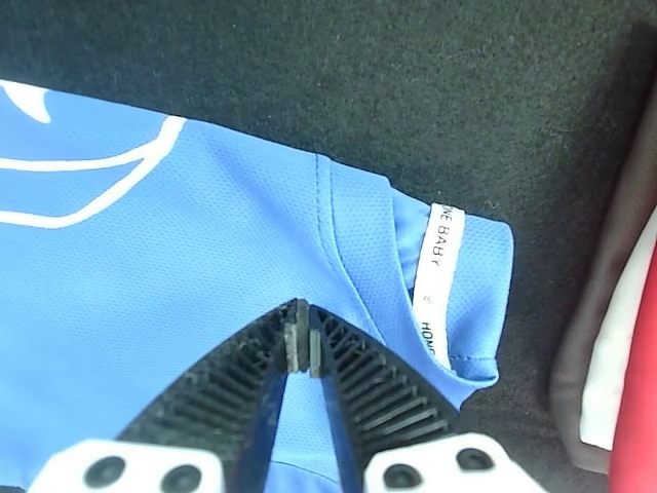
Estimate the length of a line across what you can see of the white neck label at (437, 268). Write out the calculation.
True span: about 4.7 cm
Edge pixels: (430, 353), (444, 204)
Span in pixels = sqrt((444 - 430)^2 + (353 - 204)^2) = 150 px
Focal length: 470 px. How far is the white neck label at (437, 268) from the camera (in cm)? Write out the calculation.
Distance = focal length * true span / span in pixels = 470 * 4.7 / 150 = 14.7 cm
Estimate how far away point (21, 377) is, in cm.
17.5
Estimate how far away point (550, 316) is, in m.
0.179
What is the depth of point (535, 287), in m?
0.177
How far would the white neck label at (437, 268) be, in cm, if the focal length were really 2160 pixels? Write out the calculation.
Distance = focal length * true span / span in pixels = 2160 * 4.7 / 150 = 67.7 cm
